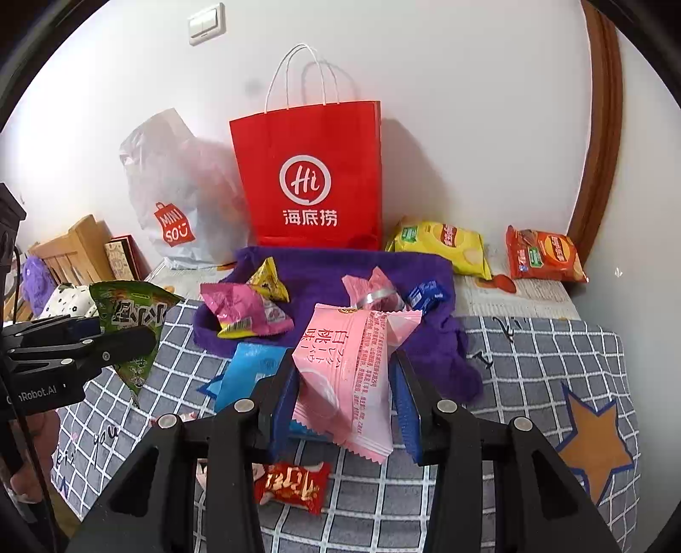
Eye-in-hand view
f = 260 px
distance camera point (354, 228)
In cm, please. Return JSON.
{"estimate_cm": 41.2}

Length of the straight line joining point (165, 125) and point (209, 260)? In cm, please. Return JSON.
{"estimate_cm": 28.2}

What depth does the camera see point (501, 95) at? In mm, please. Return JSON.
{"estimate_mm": 309}

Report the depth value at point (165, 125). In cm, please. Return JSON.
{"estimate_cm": 29.1}

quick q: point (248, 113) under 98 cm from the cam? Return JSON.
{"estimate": true}

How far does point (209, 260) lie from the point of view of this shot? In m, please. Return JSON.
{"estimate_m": 0.474}

